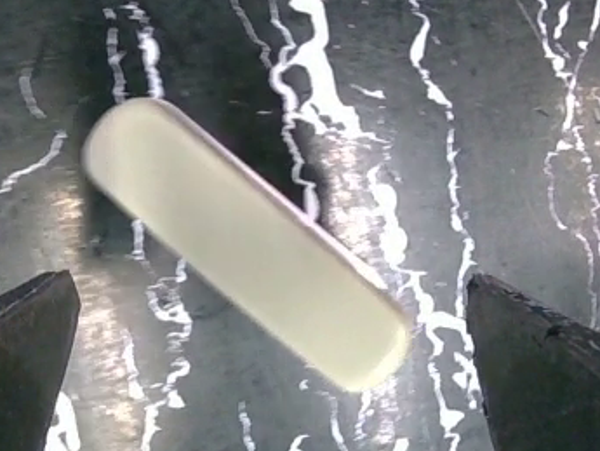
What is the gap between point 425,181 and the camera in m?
0.232

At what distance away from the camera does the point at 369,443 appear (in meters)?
0.250

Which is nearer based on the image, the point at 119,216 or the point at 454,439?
the point at 119,216

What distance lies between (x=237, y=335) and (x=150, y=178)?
0.077 m

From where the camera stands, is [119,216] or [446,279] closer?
[119,216]

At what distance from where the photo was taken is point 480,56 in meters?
0.226

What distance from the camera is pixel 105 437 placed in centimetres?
23.5

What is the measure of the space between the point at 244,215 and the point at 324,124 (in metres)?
0.058

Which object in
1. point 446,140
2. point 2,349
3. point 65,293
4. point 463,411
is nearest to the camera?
point 2,349

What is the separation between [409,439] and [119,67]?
0.166 meters

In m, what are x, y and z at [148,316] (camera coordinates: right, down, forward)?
(-0.051, 0.030, 0.228)

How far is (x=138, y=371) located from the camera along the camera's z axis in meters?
0.231

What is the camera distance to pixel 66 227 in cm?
21.8

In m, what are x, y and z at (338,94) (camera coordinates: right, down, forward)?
(0.012, -0.043, 0.222)

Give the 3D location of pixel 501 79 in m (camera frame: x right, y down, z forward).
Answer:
(0.068, -0.049, 0.229)

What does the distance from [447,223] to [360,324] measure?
0.229 feet

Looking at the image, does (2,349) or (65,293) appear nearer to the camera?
(2,349)

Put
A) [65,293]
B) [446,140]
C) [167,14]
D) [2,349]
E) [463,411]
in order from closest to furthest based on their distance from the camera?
[2,349]
[65,293]
[167,14]
[446,140]
[463,411]

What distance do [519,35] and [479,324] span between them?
0.408 ft

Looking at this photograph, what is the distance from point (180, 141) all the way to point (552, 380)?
0.111 meters

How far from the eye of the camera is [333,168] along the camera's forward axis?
0.743 feet

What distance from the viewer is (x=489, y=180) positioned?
23.6 centimetres

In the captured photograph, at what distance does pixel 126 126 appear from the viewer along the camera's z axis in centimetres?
17.9
